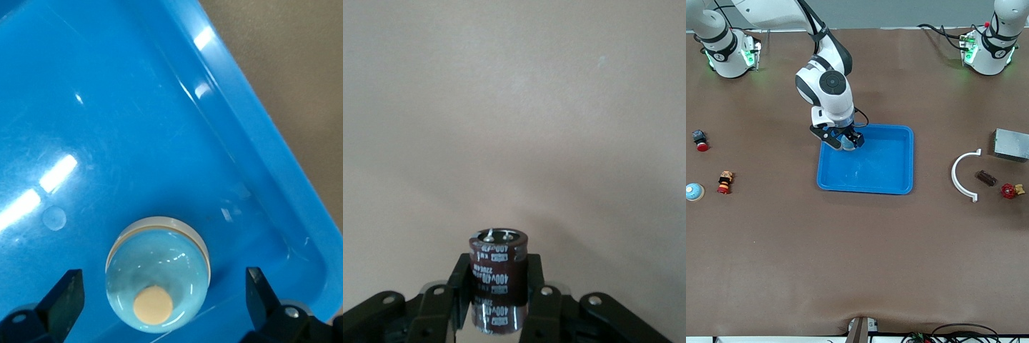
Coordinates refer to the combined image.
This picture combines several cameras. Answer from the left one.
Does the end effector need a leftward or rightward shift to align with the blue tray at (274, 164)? right
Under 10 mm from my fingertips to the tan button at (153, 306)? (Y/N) N
